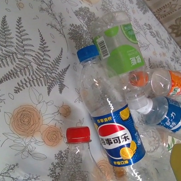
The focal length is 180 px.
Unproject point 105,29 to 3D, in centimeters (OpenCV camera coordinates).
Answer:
(2.4, -9.5, 27.6)

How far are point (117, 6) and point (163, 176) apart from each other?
1.184 feet

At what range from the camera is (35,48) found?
0.242 metres

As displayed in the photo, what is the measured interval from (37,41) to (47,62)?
33mm

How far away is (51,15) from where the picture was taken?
267mm

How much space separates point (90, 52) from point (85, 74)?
0.031 m

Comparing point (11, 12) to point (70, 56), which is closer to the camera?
point (11, 12)

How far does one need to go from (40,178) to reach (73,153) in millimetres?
51

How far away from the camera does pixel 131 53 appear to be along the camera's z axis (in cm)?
27.8

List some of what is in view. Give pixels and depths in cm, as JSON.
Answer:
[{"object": "green-label bottle", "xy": [118, 47], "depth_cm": 27.3}, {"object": "orange-cap bottle", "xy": [160, 81], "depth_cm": 34.3}, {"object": "Pepsi bottle", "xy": [114, 133], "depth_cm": 23.9}, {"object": "blue-label bottle", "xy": [172, 119], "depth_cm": 32.2}, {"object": "red-capped bottle", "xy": [79, 160], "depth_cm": 21.5}, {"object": "tablecloth", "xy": [0, 69], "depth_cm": 20.9}]

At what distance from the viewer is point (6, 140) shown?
7.93 inches

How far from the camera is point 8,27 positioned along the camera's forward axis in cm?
22.4

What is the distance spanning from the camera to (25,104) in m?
0.221

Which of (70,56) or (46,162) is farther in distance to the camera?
(70,56)

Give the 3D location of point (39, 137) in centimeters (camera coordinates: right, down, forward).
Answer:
(-6.7, 6.1, 22.6)

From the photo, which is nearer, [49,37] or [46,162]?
[46,162]

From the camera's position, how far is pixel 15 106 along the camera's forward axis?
0.213 m

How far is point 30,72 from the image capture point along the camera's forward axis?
0.232 meters
